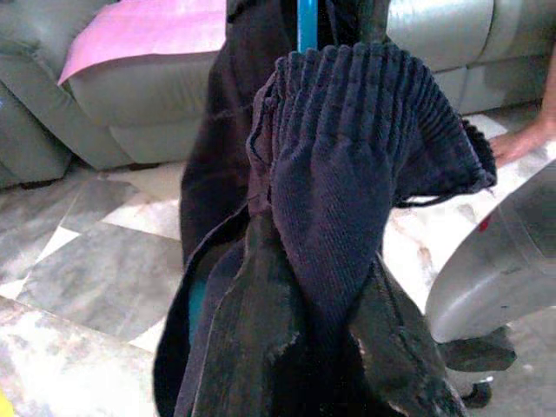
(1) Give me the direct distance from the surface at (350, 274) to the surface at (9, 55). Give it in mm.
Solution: Just about 1170 mm.
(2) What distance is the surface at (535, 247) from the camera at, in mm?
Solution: Looks like 276 mm.
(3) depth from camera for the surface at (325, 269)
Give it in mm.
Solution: 63 mm, roughly.
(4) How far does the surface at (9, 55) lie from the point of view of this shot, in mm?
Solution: Around 897 mm.
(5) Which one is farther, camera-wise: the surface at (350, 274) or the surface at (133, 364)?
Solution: The more distant is the surface at (133, 364).
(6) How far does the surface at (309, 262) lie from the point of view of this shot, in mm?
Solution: About 64 mm from the camera.
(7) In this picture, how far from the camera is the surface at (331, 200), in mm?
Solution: 67 mm, roughly.
